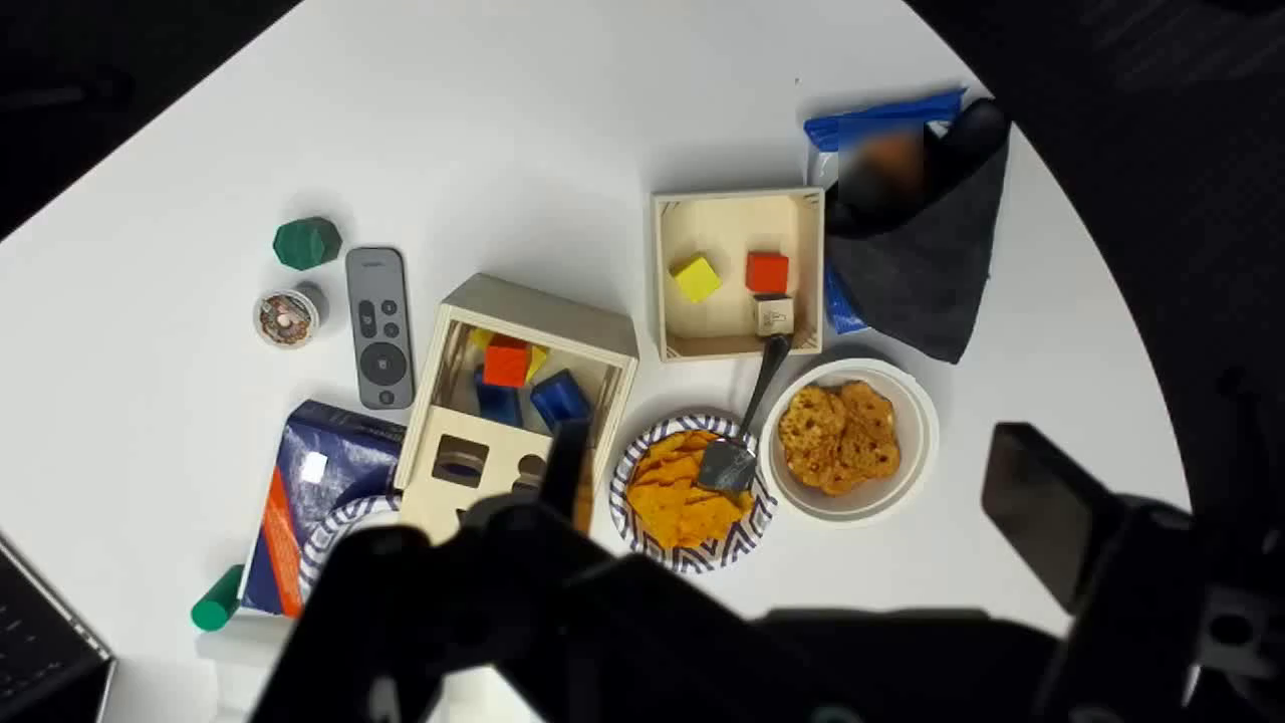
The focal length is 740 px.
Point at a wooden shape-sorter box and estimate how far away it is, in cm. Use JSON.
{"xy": [720, 227], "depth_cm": 62.3}
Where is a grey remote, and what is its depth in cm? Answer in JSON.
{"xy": [376, 279], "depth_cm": 61.9}
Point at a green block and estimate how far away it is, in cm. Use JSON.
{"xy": [305, 244], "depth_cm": 57.2}
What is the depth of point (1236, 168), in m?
1.317
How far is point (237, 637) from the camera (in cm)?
63.6
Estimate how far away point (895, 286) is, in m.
0.587
